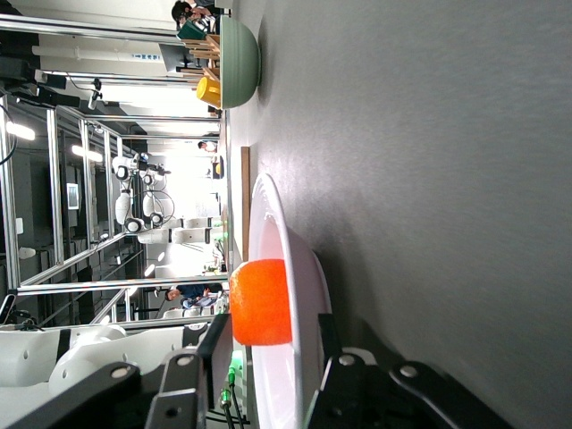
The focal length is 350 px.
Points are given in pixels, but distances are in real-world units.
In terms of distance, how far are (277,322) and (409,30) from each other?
0.492ft

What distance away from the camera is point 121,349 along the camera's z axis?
2.360 ft

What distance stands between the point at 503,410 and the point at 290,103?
0.902ft

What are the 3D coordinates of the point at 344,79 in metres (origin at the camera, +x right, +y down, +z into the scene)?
(0.030, -0.073, 0.185)

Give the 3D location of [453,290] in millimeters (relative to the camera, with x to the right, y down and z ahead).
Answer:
(49, 23, 103)

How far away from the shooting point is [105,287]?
80.36 inches

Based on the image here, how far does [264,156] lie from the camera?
474 millimetres

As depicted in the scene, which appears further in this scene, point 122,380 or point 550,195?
point 122,380

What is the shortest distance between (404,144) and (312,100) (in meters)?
0.13

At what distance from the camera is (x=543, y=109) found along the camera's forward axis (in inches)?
2.89

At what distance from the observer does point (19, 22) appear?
1239 mm

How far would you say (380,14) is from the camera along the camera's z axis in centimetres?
14.3

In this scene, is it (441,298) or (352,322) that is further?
(352,322)

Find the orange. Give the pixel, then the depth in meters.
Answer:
(261, 303), 0.193 meters

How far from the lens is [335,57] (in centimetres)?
19.6

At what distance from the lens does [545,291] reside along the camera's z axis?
7.4cm

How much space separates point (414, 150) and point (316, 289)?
9.1 centimetres

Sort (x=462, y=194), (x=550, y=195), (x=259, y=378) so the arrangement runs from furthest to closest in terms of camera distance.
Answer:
(x=259, y=378) → (x=462, y=194) → (x=550, y=195)

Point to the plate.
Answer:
(273, 224)
